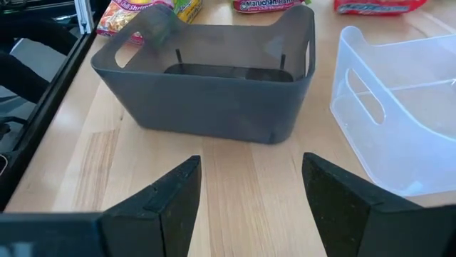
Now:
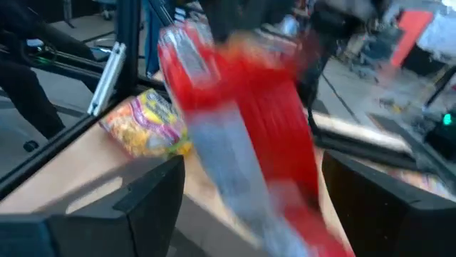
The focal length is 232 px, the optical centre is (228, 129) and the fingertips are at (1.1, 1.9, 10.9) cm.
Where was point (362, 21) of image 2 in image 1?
out of view
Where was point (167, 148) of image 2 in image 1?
[166, 18]
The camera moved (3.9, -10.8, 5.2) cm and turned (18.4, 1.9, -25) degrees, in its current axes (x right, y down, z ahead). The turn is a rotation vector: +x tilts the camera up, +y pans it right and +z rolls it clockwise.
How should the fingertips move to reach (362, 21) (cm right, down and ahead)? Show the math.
Match in image 1: out of view, so can't triangulate
Estimated depth: about 19.2 cm
Right of the camera = (x - centre x) * depth / focal length = (362 - 228) * 19.2 / 232 = 11.1 cm
Down from the camera = (y - centre y) * depth / focal length = (21 - 129) * 19.2 / 232 = -8.9 cm
Offset = (right, down, depth) - fingertips = (11.1, -8.9, 19.2) - (1.1, 1.9, 10.9) = (10.0, -10.8, 8.3) cm
Would the fingertips close on that exact spot? no
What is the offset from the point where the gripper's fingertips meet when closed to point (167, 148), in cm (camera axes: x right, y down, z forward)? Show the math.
Match in image 1: (166, 18)
Lens distortion: small
With the camera's turn undone = (166, 18) rotated by (-18.4, -1.9, 25) degrees = (197, 82)
Shift in y = 82 - 148 = -66 px
Pixels from centre = 82 - 129 = -47 px
Depth = (focal length * move down - pixels from centre * move ahead) / shift = (232 * (-10.8) - (-47) * 5.2) / (-66) = (-2505.6 - (-244.4)) / (-66) = -2261.2 / (-66) = 34.3 cm
Right of the camera = (x - centre x) * depth / focal length = (167 - 228) * 34.3 / 232 = -9.0 cm
Down from the camera = (y - centre y) * depth / focal length = (148 - 129) * 34.3 / 232 = 2.8 cm
Offset = (right, down, depth) - fingertips = (-9.0, 2.8, 34.3) - (1.1, 1.9, 10.9) = (-10.1, 0.9, 23.4) cm
Would the fingertips close on that exact spot? no
